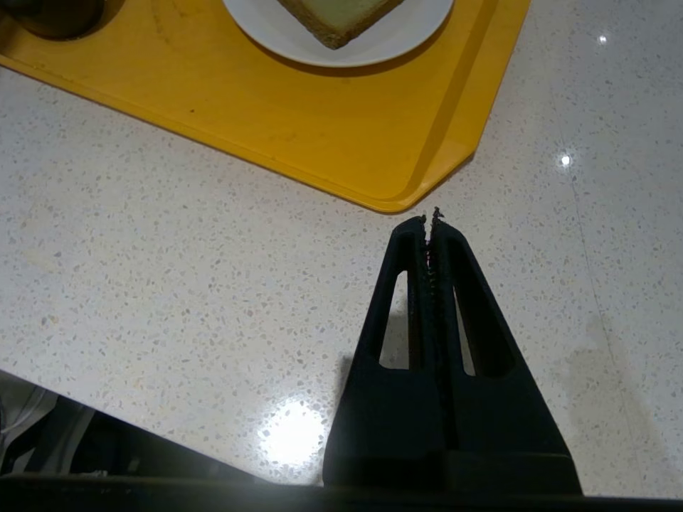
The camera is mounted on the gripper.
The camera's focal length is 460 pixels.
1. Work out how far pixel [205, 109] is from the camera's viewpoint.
~37.1 cm.
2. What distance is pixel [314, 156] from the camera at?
~35.9 cm.
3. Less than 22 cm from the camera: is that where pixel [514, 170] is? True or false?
False.
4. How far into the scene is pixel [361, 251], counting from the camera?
~33.9 cm.
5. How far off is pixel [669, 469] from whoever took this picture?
~30.0 cm.
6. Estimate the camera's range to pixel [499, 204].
~34.9 cm.
